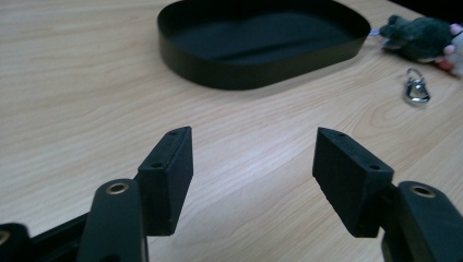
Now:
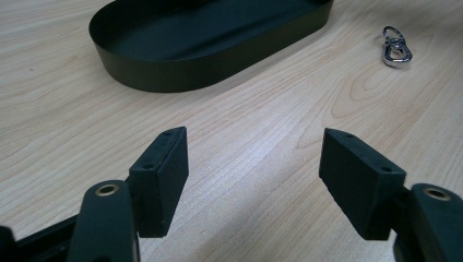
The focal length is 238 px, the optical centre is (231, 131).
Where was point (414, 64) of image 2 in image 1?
[430, 106]
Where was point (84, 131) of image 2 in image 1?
[142, 107]
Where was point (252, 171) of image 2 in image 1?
[281, 168]
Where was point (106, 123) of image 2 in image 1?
[161, 105]
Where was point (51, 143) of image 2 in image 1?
[115, 112]
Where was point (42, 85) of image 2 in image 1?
[107, 62]
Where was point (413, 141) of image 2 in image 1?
[420, 170]
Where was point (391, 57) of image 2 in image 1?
[411, 95]
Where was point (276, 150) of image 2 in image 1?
[303, 154]
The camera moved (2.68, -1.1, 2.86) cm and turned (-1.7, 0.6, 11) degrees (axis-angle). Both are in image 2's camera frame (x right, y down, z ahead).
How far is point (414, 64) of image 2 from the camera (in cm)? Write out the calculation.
Same point in image 1: (430, 106)
Lens distortion: small
Corrected for the turn = (430, 106) rotated by (1.7, -0.6, -11) degrees = (418, 62)
Parallax in x = 418 − 414 = 4 px, too small to triangulate
Depth ≈ 23.4 cm
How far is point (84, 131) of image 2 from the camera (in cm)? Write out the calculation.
Same point in image 1: (142, 107)
Lens distortion: small
Corrected for the turn = (142, 107) rotated by (1.7, -0.6, -11) degrees = (135, 118)
Parallax in x = 135 − 84 = 51 px
Pixels from centre = 135 − 231 = -96 px
Depth = (focal length × move right − pixels from centre × move ahead) / parallax = (238 × 2.68 − (-96) × 2.86) / 51 = (637.84 − (-274.56)) / 51 = 912.4 / 51 = 17.9 cm
